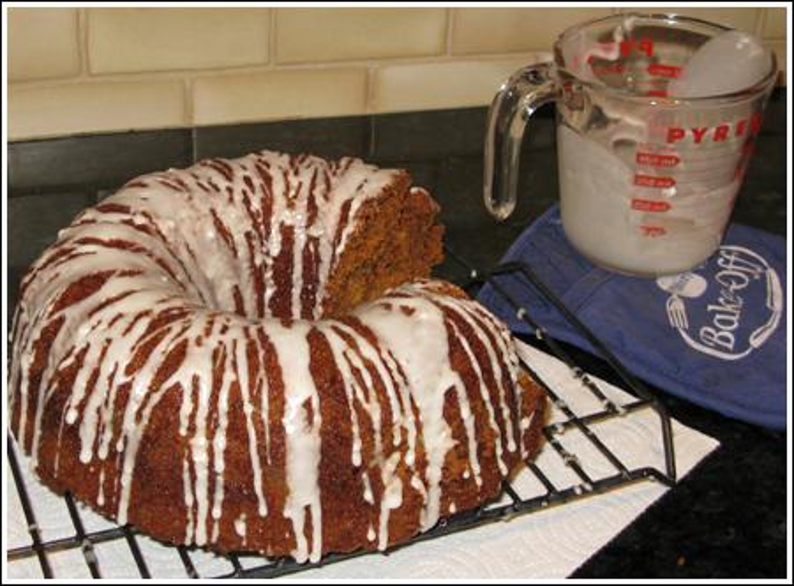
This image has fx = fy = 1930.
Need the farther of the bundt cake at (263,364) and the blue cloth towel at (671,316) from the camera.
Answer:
blue cloth towel
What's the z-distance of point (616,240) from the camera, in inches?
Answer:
41.9
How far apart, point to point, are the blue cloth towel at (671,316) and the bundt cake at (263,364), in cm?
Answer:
27.3
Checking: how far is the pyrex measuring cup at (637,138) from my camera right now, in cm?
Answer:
102.6
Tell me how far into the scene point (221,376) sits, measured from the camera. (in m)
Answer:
0.861
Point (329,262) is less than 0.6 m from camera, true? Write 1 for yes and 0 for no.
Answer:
0
